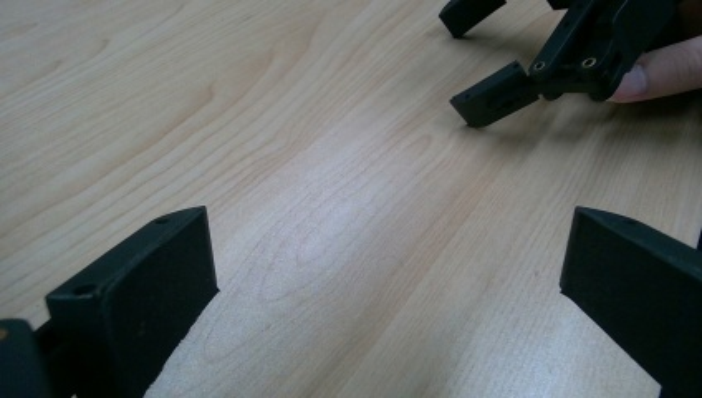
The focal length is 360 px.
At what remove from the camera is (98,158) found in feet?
0.622

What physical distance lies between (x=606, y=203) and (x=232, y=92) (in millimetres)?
219

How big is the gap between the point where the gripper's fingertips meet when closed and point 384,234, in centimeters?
5.5

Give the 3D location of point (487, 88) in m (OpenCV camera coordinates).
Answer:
(0.069, -0.056, 0.181)

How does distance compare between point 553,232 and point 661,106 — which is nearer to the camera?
point 553,232

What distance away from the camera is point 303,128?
0.207 m

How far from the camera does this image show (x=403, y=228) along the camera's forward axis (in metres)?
0.170

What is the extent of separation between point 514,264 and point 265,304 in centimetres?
10.9

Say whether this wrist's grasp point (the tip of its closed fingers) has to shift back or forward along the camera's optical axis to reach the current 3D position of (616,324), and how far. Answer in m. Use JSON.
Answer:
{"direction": "back", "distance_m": 0.039}

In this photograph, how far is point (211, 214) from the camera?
171 millimetres

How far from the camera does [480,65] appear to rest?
24.6cm

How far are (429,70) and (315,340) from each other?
0.187 meters

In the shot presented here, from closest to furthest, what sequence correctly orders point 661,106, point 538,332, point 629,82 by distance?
1. point 538,332
2. point 629,82
3. point 661,106

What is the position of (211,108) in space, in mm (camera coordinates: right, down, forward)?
(-84, -54, 215)

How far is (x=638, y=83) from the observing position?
0.555 ft

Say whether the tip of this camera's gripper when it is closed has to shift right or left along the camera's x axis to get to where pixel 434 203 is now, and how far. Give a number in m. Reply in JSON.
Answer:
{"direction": "right", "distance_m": 0.032}

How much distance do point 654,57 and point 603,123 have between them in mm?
51

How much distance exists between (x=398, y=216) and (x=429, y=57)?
0.447ft

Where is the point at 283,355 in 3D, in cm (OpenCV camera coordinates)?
(-2.6, 5.9, 13.6)

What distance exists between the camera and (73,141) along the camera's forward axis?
196 mm

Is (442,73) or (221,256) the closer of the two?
(221,256)

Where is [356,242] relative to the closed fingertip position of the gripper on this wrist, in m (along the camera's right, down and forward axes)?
(-0.007, 0.012, 0.051)

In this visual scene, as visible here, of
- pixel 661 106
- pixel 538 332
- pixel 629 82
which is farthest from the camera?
pixel 661 106

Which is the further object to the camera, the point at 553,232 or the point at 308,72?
the point at 308,72

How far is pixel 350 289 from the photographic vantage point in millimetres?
152

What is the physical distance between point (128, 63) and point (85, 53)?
0.034 m

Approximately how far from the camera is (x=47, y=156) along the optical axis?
0.189 m
